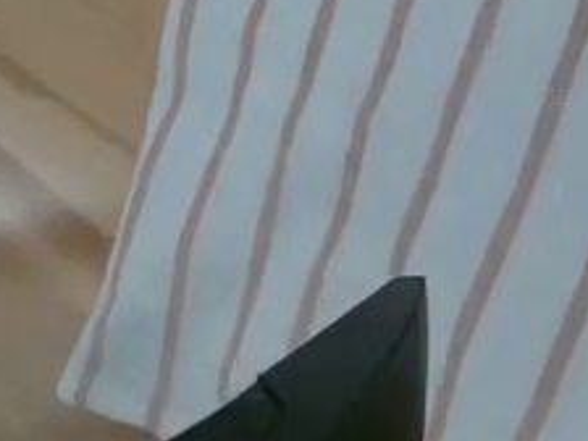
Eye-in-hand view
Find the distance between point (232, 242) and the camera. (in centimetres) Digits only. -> 35.3
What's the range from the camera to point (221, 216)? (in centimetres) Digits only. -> 35.5
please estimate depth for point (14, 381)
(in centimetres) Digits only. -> 51.2
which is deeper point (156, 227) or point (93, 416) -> point (93, 416)
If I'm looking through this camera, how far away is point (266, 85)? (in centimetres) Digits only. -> 32.5
